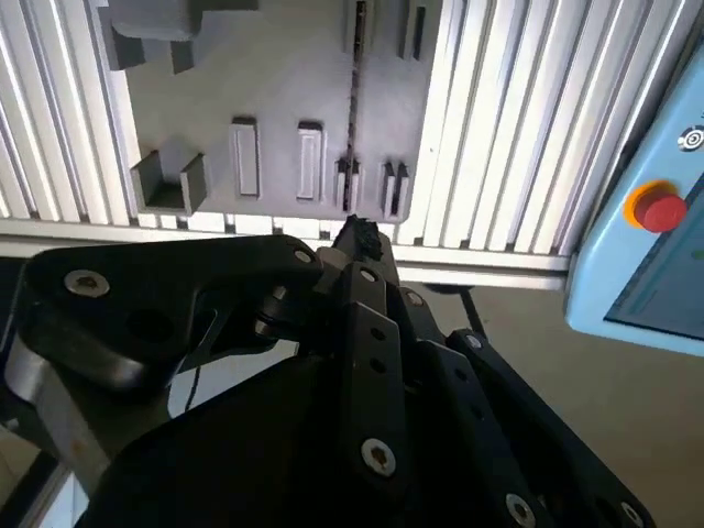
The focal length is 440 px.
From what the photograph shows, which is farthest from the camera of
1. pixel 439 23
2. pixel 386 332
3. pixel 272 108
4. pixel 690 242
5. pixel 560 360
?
pixel 560 360

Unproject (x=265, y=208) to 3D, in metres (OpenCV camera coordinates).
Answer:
(-0.067, -0.043, 0.342)

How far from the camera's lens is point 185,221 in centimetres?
36.1

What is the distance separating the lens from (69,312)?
6.5cm

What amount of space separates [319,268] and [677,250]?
350 mm

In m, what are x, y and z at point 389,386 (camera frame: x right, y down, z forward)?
(0.007, 0.022, 0.078)

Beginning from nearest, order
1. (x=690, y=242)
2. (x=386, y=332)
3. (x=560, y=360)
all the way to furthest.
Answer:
1. (x=386, y=332)
2. (x=690, y=242)
3. (x=560, y=360)

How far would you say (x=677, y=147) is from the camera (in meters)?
0.29

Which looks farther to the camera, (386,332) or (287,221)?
(287,221)

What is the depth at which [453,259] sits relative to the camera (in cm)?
37.8

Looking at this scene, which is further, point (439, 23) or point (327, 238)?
point (327, 238)

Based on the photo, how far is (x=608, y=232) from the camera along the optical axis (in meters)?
0.33

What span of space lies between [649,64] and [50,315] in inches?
14.63

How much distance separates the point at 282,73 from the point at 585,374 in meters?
1.50

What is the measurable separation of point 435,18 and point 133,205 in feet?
0.88

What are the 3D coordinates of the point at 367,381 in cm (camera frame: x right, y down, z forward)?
(0.3, 2.1, 7.7)

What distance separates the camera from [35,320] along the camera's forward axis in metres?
0.07

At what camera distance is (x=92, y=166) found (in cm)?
33.2

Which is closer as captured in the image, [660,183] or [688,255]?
[660,183]

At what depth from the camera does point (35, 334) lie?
0.07 metres

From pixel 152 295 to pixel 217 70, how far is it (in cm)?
25.9

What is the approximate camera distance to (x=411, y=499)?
0.07 metres

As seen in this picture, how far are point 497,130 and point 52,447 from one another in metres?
0.32
